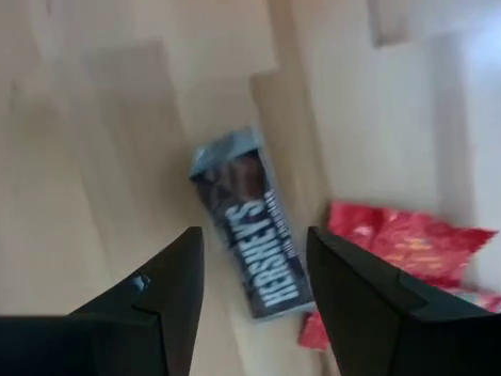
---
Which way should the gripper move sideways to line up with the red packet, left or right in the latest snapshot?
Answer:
right
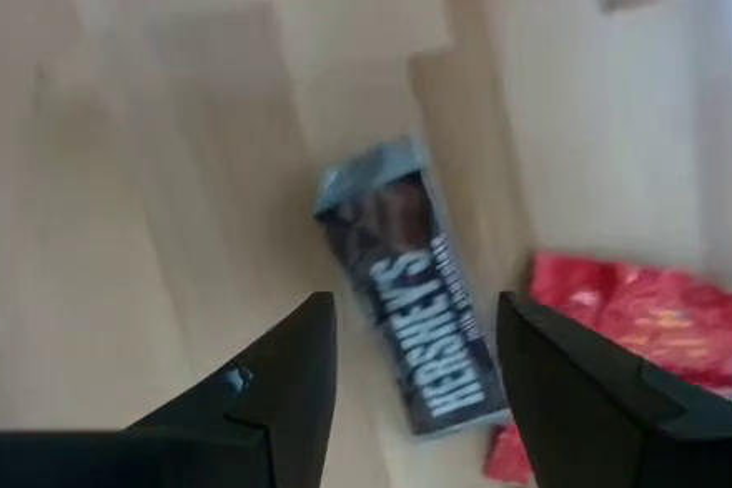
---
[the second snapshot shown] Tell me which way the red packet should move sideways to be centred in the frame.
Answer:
left
